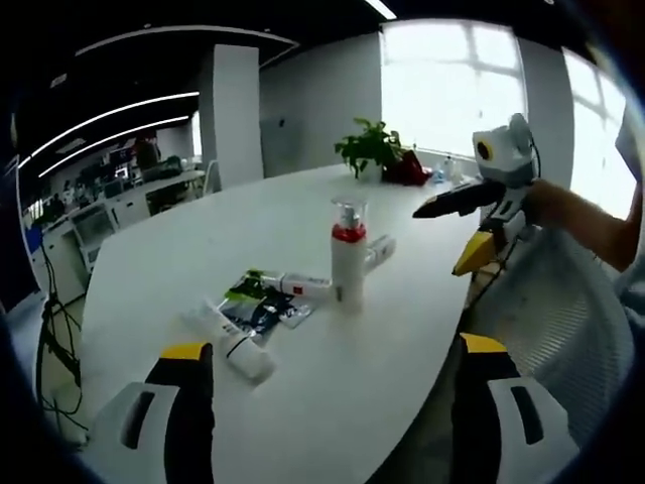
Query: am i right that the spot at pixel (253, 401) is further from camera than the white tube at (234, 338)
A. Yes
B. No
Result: B
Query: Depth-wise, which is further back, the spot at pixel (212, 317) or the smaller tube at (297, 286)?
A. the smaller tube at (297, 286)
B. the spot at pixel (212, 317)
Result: A
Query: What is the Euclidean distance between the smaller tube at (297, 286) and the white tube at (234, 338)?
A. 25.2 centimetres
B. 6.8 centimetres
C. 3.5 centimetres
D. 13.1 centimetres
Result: D
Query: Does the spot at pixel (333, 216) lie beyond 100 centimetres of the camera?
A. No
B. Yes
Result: A
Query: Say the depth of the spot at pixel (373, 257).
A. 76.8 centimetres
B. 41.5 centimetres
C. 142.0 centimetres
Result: B
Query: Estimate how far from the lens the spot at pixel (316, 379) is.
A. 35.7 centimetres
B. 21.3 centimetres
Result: B
